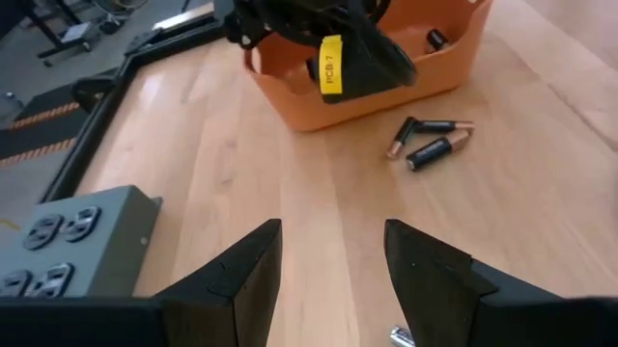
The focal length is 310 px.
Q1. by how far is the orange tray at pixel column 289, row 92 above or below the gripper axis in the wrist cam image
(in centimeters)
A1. Up 3.4 centimetres.

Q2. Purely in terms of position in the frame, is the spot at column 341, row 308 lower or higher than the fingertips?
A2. Lower.

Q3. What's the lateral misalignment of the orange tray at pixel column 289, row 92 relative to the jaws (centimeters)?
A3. Left 2.8 centimetres.

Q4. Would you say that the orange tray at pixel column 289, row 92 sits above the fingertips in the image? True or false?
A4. True.

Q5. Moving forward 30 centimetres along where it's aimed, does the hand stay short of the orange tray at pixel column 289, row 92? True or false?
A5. False.

